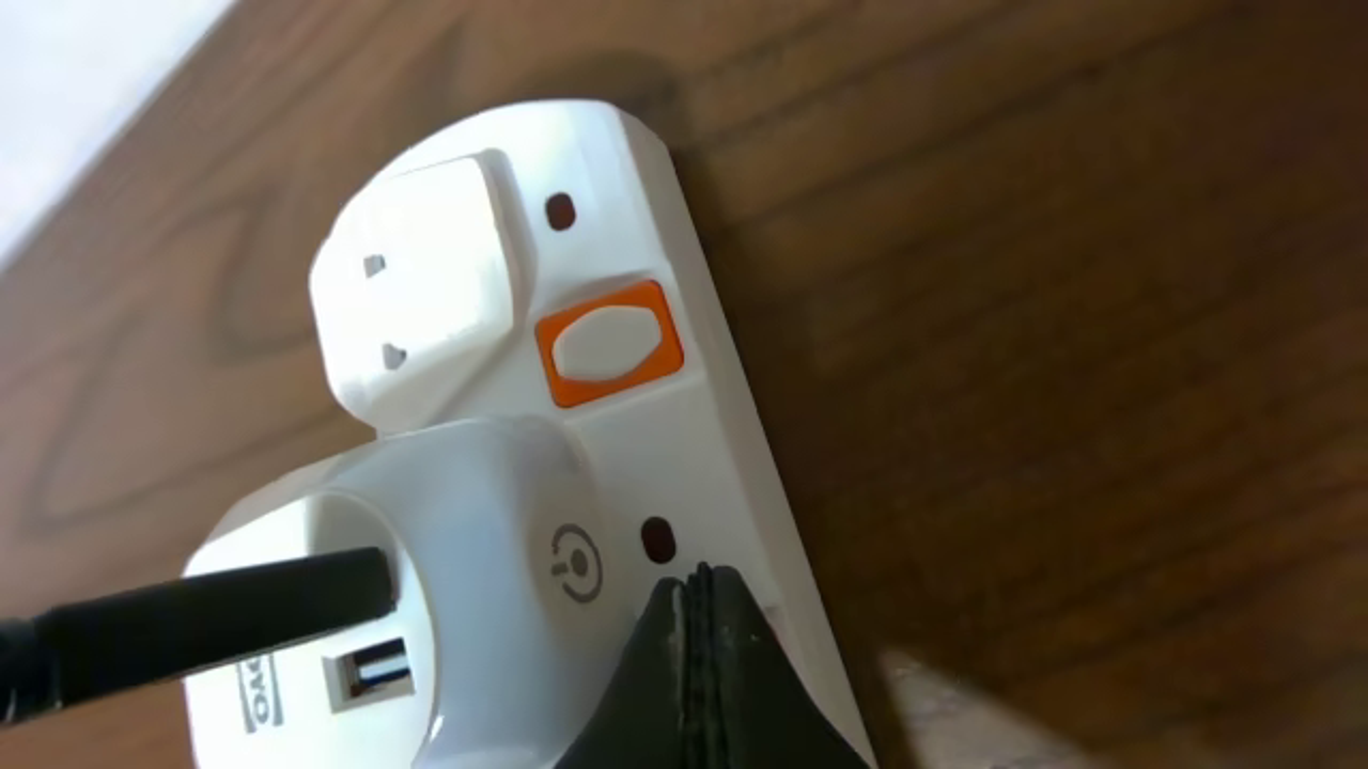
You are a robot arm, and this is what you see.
Input: Find the real distance, not the image one, between the orange-rimmed switch at <610, 349> and the white adapter at <563, 473>. I need it in mm.
Output: about 27mm
Input: Between the orange-rimmed switch and the white adapter, which is nearer the lens?
Output: the white adapter
Input: What size is the orange-rimmed switch along its longest edge in mm?
Output: about 22mm
